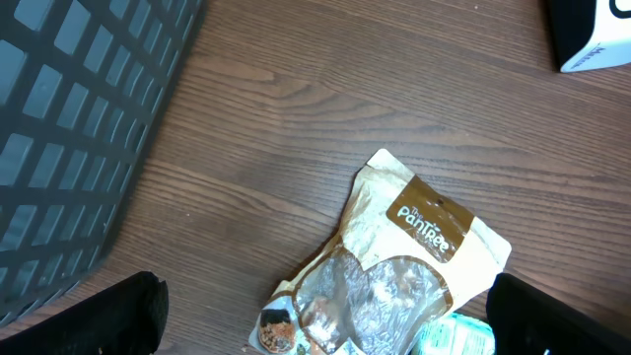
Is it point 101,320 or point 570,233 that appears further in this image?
point 570,233

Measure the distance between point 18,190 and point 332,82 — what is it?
26.7cm

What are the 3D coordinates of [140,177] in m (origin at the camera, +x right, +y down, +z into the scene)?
(-0.177, -0.001, 0.321)

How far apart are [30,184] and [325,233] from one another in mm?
228

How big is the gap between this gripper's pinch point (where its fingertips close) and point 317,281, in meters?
0.201

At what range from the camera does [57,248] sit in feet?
0.693

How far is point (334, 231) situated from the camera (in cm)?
32.1

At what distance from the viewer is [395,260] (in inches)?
11.11

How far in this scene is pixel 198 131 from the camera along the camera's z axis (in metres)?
0.328

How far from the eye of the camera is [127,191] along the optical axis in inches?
11.46

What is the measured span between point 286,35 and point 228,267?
25.0 centimetres

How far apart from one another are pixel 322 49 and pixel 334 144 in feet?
0.342

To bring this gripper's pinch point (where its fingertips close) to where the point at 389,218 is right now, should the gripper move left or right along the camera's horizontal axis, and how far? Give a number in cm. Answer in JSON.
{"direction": "right", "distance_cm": 6.7}

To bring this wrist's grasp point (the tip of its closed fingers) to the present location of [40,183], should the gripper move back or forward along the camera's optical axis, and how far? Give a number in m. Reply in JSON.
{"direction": "forward", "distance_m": 0.081}

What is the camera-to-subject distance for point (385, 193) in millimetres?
299

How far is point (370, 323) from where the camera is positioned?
27.8 centimetres

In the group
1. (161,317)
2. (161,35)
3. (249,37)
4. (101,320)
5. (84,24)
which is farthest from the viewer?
(249,37)

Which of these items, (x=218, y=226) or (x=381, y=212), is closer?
(x=381, y=212)

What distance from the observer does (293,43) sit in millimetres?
342

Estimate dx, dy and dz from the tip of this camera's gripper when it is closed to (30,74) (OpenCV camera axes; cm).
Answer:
(-13.2, -8.2, 5.2)

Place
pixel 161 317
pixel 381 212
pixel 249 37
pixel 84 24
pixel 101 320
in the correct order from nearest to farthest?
pixel 101 320 < pixel 161 317 < pixel 84 24 < pixel 381 212 < pixel 249 37

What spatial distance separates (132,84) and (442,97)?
0.289 m

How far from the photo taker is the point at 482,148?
33.5 cm

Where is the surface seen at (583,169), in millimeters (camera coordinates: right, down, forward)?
(282, -10, 335)

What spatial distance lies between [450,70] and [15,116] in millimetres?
356

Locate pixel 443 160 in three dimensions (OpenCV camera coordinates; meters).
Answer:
(0.132, -0.019, 0.332)

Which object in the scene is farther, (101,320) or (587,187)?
(587,187)
